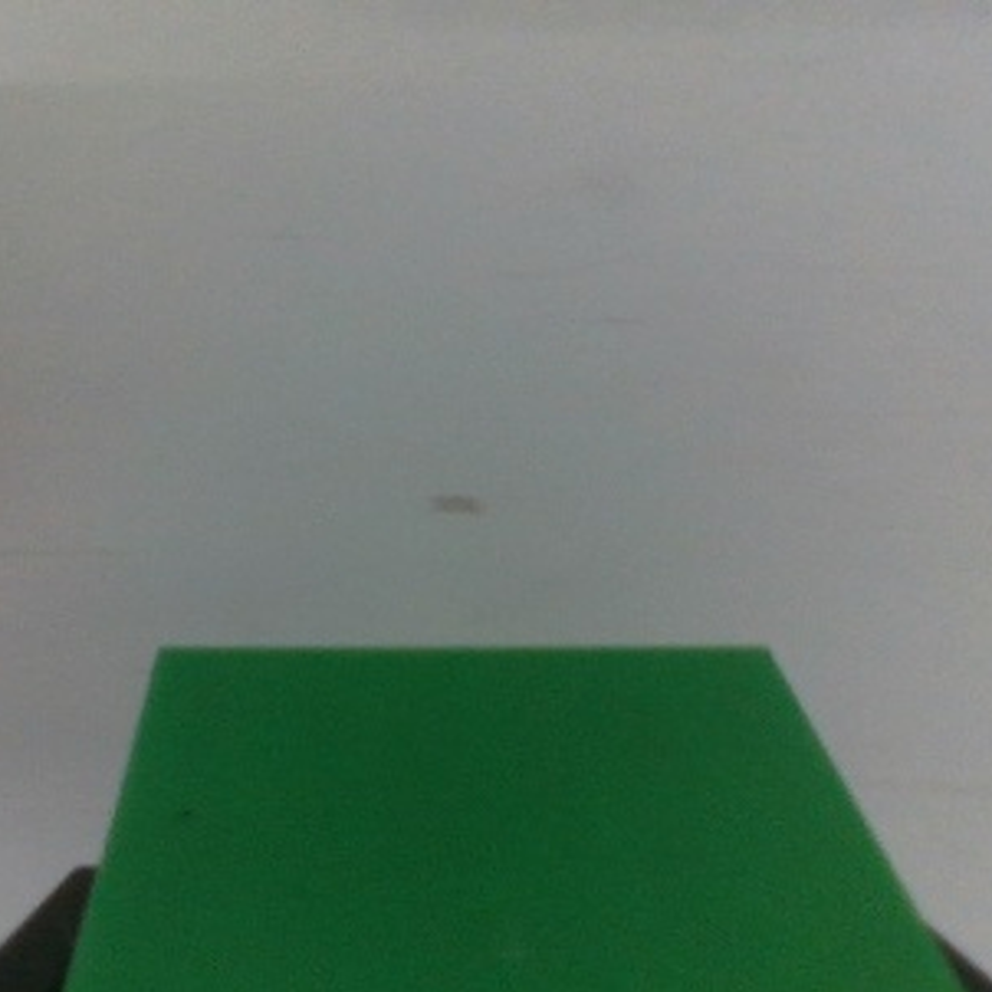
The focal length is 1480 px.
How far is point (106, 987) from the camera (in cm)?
9.3
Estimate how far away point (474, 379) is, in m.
0.248
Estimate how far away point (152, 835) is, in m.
0.107
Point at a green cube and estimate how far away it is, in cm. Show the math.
Location: (504, 941)
Edges: (87, 916), (914, 916)
Apparent size = 914 - 87 = 827 px
Actual size ≈ 5.8 cm
Depth = focal length * actual size / apparent size = 1480 * 5.8 / 827 = 10.4 cm
